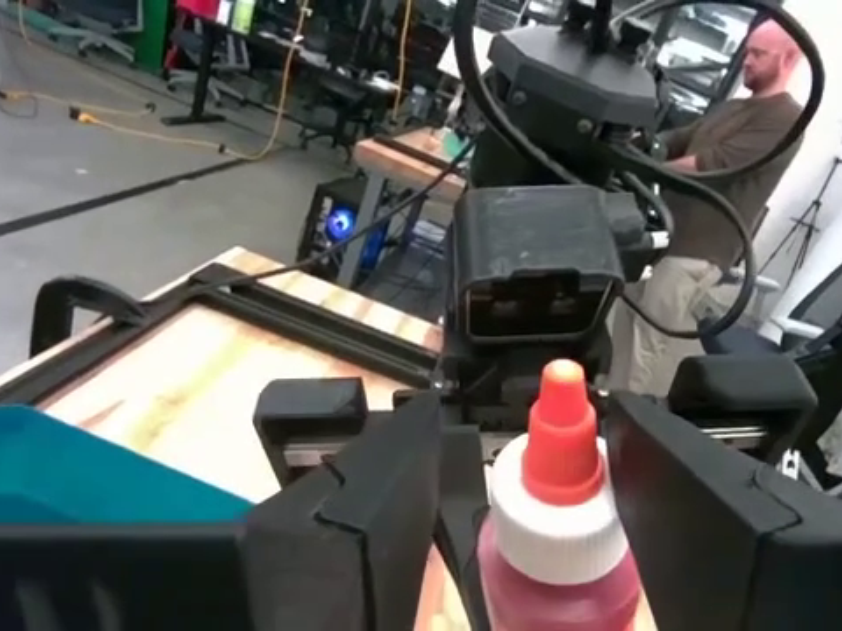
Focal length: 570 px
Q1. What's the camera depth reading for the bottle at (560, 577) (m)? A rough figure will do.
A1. 0.10 meters

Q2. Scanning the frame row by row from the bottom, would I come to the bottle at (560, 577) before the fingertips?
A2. Yes

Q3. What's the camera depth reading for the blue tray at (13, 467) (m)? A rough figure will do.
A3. 0.38 meters

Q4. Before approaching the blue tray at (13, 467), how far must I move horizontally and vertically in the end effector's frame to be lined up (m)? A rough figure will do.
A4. Left 0.32 meters, down 0.17 meters

